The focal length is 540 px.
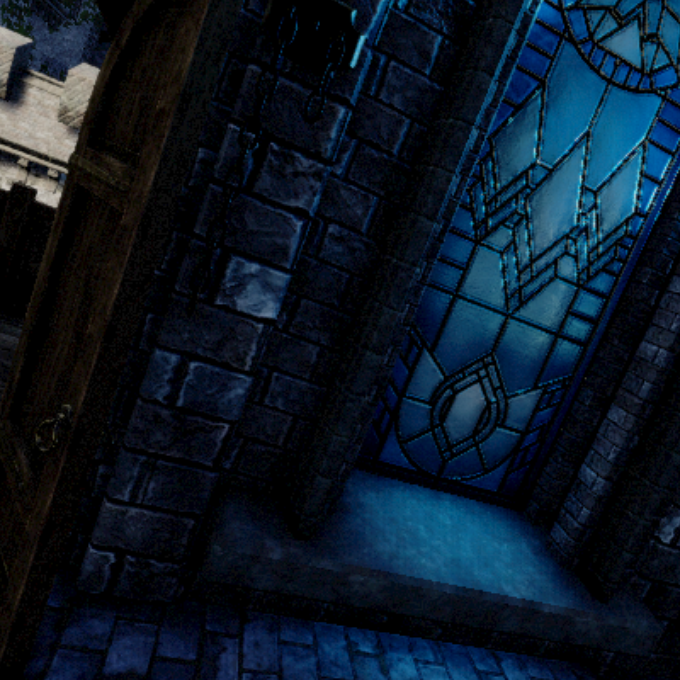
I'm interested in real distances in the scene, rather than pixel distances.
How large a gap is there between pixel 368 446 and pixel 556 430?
121 cm

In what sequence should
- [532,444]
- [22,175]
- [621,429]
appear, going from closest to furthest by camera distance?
[621,429] → [532,444] → [22,175]

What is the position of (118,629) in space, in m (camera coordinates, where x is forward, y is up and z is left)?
(2.49, -1.26, 0.95)

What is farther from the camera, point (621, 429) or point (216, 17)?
point (621, 429)

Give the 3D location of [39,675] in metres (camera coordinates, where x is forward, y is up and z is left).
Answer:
(2.18, -1.26, 1.11)

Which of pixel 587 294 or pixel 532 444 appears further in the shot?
pixel 532 444

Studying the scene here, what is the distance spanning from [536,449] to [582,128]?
6.28 feet

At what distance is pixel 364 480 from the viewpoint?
3.10 metres

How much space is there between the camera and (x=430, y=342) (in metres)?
3.04

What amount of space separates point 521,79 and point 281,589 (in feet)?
8.97

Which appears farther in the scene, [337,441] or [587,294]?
[587,294]

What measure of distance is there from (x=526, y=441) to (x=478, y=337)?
0.77 meters

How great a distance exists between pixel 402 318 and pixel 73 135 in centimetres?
2214

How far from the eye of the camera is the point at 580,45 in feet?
8.99

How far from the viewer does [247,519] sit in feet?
8.11

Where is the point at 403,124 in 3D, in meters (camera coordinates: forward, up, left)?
(2.34, 0.93, -0.29)

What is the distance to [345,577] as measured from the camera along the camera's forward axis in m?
2.43

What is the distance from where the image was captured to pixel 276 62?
2060 millimetres

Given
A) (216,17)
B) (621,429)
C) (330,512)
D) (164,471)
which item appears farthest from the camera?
(621,429)

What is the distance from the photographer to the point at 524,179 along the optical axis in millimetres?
2879

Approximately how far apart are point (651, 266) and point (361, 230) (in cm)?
183

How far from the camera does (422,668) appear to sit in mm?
2838

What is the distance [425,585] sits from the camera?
252 centimetres
